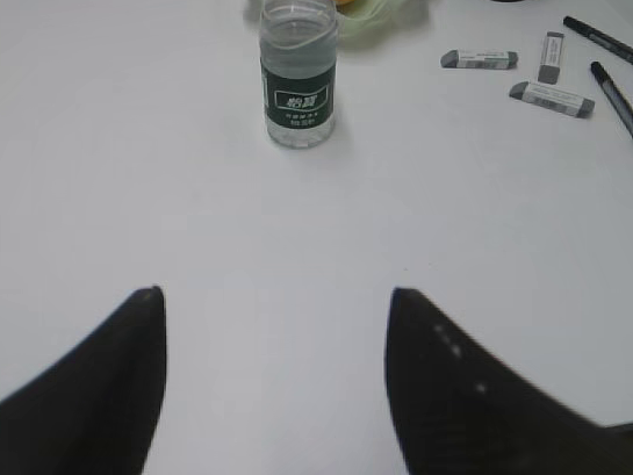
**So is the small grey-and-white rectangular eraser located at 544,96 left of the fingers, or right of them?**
right

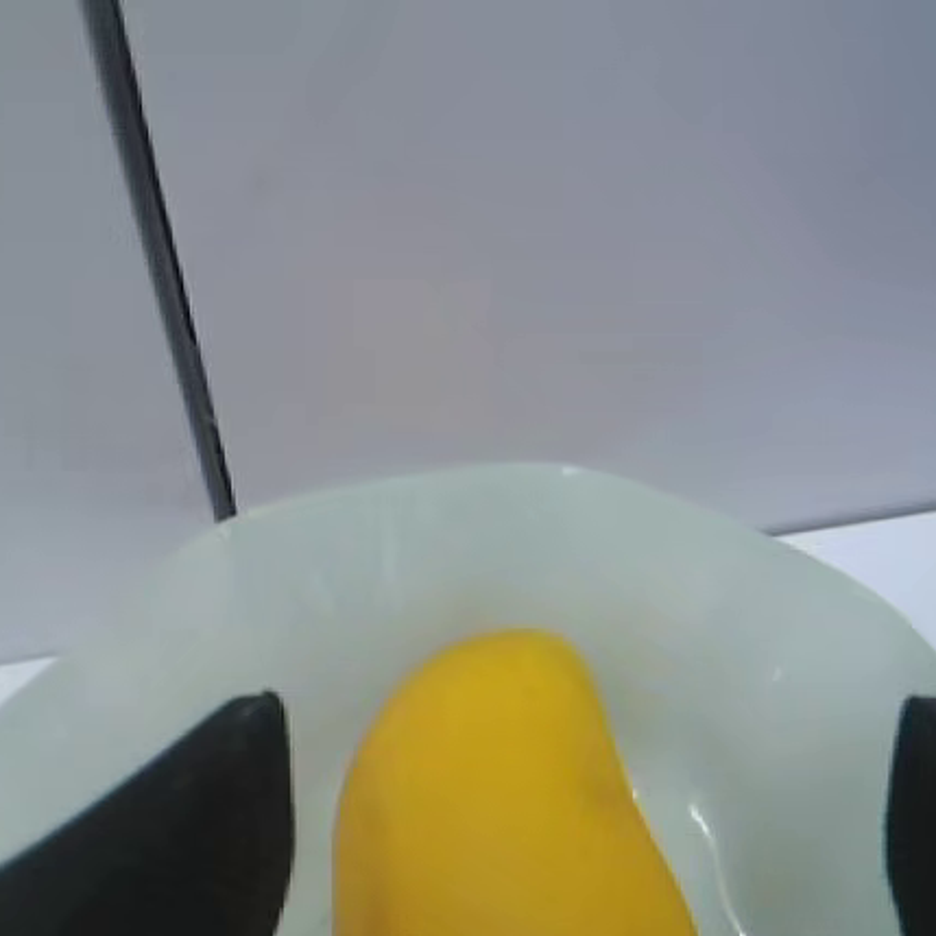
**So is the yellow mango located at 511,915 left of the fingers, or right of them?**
left

